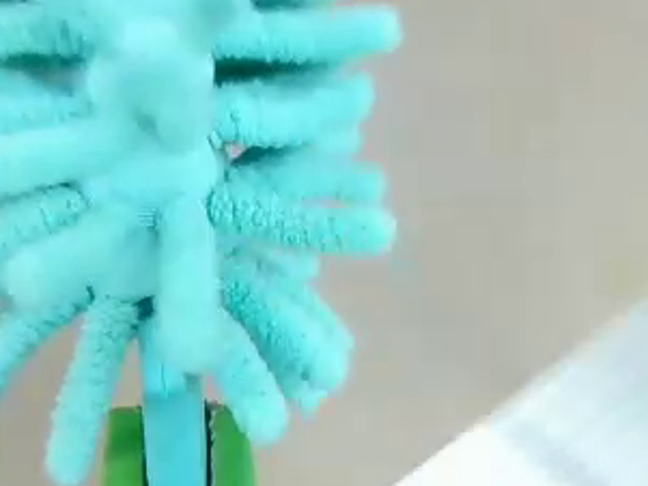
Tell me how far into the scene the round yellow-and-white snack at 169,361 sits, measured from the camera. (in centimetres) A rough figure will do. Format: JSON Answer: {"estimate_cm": null}
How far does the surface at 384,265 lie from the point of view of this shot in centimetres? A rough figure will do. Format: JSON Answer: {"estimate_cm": 43}
